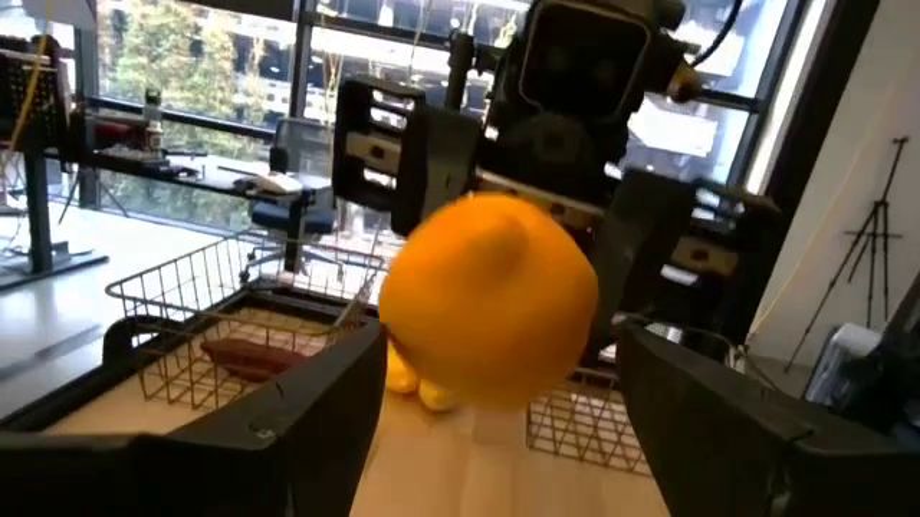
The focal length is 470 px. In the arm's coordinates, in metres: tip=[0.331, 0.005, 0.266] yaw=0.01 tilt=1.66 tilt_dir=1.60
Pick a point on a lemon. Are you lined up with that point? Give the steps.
Lemon: at (489, 308)
Going straight down, the gripper lands at: (507, 344)
Gap right in the picture: about -0.007 m
Gap up in the picture: about -0.012 m (as if seen from straight overhead; perspective puts the point's pixel above the landing spot)
Picture right, in the arm's axes = (cos(yaw), sin(yaw)) = (cos(0.01), sin(0.01)) = (1.000, 0.010)
Picture up, in the arm's axes = (-sin(yaw), cos(yaw)) = (-0.010, 1.000)
Move = gap right * picture right + gap up * picture up = -0.007 * (1.000, 0.010) + (-0.012) * (-0.010, 1.000) = (-0.007, -0.012) m
Goal = tip + move = (0.331, 0.005) + (-0.007, -0.012) = (0.324, -0.007) m
Length of the move = sqrt((-0.007)^2 + (-0.012)^2) = 0.014 m
Lined up (within 0.02 m)? 0.014 < 0.02, so yes
